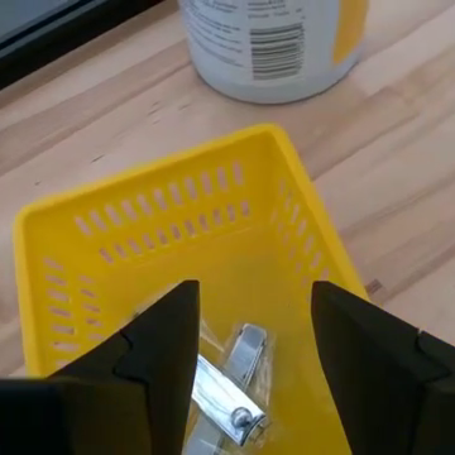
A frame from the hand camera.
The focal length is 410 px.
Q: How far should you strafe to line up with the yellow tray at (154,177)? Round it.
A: 4cm left, roughly.
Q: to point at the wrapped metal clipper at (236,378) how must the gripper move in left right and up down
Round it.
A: 0cm left and 6cm down, then it's aligned.
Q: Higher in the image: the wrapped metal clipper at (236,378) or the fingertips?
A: In the image, the fingertips appear higher than the wrapped metal clipper at (236,378).
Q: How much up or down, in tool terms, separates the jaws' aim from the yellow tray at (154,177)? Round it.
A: Just 2cm up.
